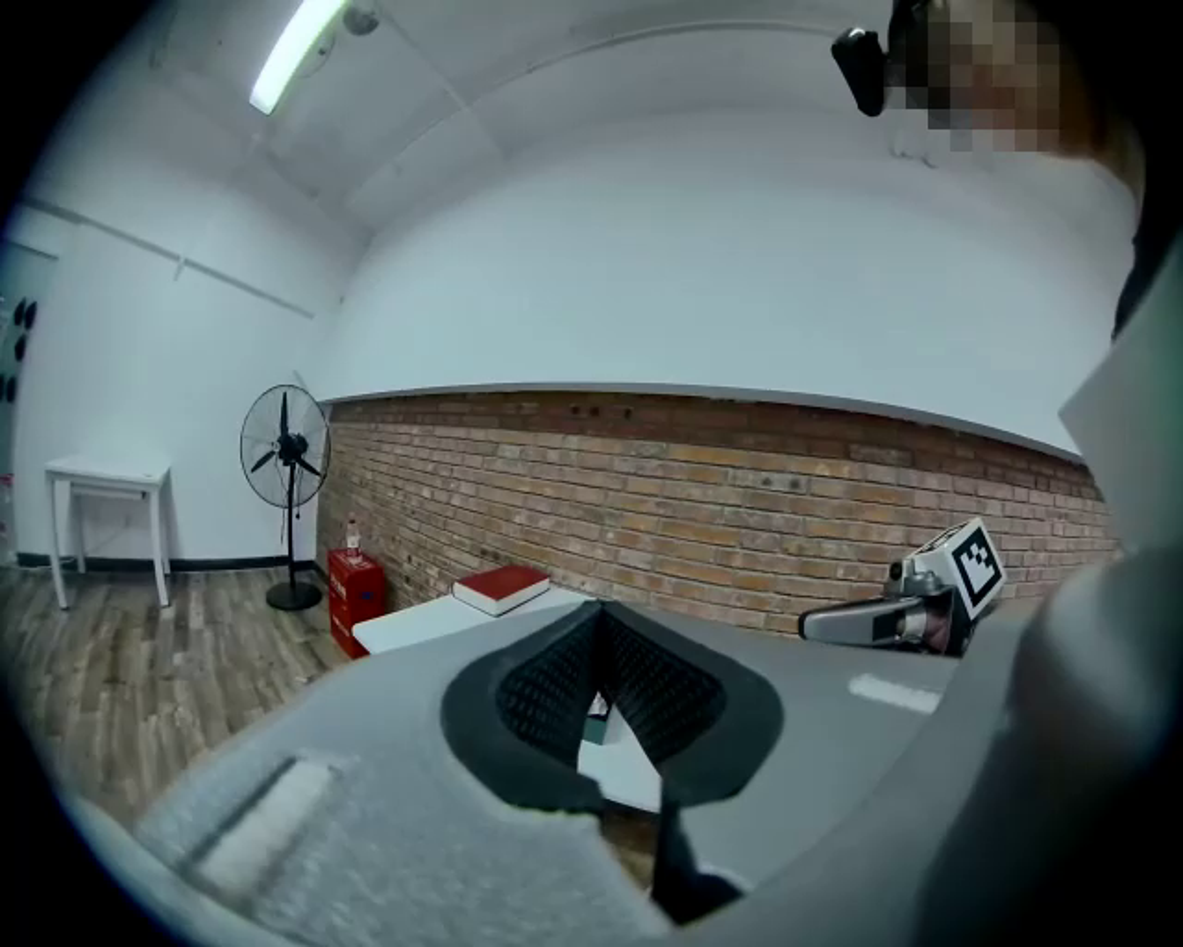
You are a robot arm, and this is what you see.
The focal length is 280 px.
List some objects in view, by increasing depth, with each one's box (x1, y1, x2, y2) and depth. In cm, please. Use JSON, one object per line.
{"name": "red book", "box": [453, 566, 549, 616], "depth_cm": 71.2}
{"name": "red box", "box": [327, 549, 386, 657], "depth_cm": 107.2}

